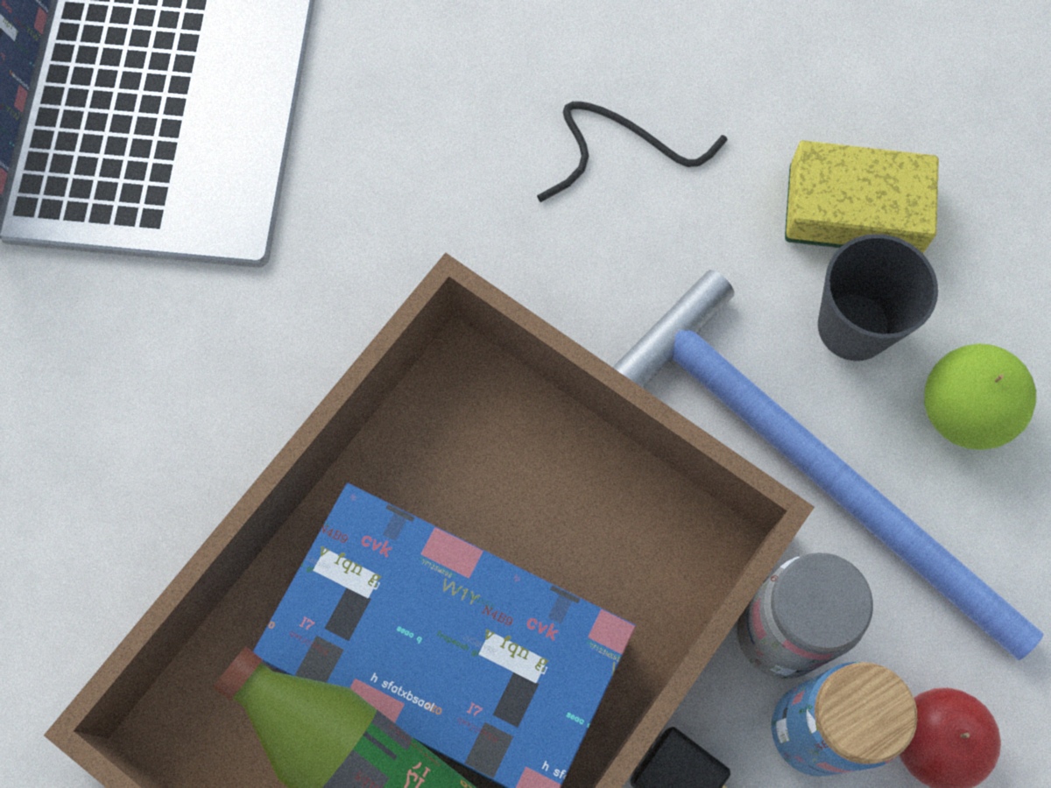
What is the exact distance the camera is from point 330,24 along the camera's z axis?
1.04 metres

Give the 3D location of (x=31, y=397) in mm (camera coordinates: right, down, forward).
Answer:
(-355, 2, 942)

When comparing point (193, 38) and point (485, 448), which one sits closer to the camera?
point (485, 448)

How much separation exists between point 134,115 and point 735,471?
531mm

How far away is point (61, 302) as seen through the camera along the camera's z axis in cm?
96.5

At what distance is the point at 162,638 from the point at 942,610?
52.1 cm

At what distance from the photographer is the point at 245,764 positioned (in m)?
0.86

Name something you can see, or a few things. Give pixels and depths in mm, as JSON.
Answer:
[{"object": "sponge", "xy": [860, 194], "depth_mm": 953}]

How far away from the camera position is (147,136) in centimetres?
99.5

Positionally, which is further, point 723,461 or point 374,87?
point 374,87

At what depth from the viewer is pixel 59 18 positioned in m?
1.03

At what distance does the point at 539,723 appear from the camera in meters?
0.81

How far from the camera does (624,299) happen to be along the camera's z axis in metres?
0.97

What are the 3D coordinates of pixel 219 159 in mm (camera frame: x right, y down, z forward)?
(-231, -177, 989)

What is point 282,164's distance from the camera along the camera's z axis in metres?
0.99

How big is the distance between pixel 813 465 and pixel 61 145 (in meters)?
0.60

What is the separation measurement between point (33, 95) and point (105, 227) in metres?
0.13
